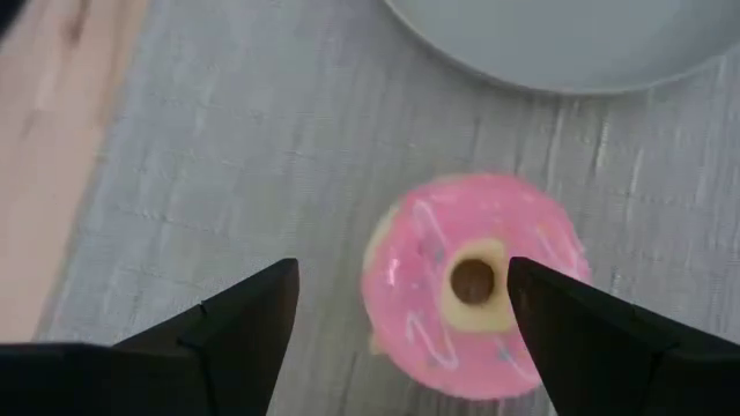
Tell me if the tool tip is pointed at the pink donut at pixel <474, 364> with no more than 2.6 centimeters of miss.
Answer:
no
